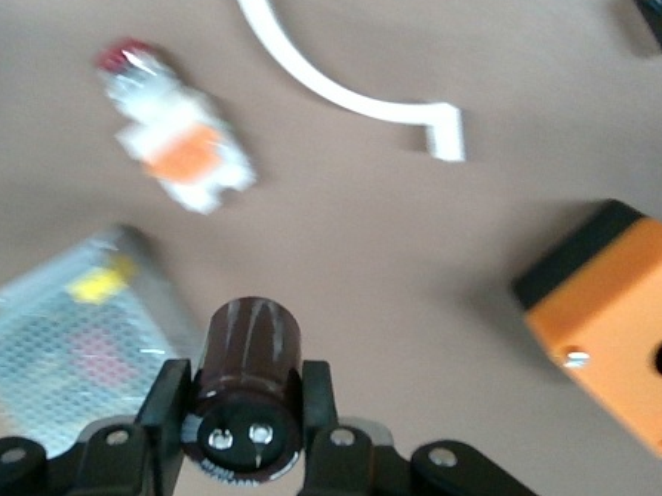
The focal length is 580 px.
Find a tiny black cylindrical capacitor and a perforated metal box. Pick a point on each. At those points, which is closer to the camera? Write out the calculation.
Tiny black cylindrical capacitor: at (240, 431), depth: about 13.4 cm
Perforated metal box: at (76, 338), depth: about 28.2 cm
Compare the depths: 13.4 < 28.2
Closer: tiny black cylindrical capacitor
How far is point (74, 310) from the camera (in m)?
0.277
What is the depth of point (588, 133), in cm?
27.1
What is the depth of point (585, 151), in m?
0.273
